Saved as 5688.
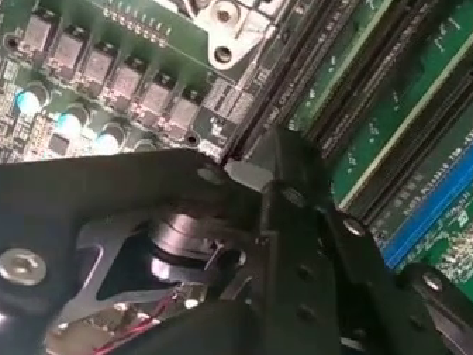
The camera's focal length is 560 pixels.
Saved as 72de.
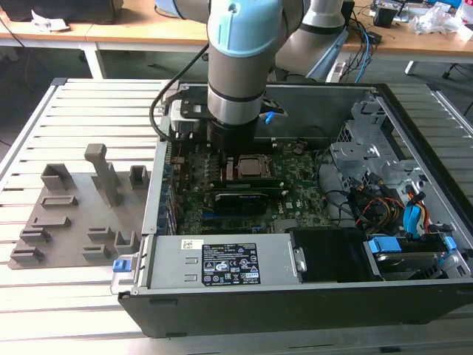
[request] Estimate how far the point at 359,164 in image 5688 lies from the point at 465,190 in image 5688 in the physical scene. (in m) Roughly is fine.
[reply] 0.03 metres.
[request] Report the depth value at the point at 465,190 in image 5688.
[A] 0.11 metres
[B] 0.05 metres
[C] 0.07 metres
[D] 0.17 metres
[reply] [D]
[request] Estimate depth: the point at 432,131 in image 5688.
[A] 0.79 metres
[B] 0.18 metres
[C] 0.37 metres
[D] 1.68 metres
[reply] [B]
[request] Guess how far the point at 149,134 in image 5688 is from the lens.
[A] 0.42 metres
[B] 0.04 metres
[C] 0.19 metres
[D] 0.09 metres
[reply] [C]
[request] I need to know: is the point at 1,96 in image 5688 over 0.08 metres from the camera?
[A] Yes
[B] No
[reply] [A]
